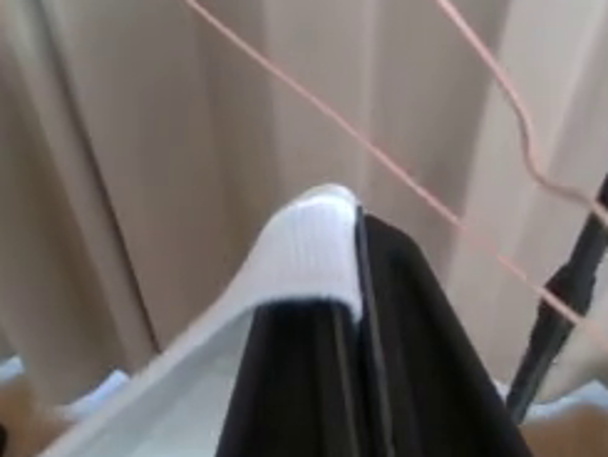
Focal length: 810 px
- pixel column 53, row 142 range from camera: 83.5 cm.
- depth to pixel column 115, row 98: 80.2 cm.
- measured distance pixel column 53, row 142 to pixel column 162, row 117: 11.5 cm.
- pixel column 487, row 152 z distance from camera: 82.5 cm.
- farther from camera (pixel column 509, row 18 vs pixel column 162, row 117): Pixel column 162, row 117.
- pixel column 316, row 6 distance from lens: 73.3 cm.
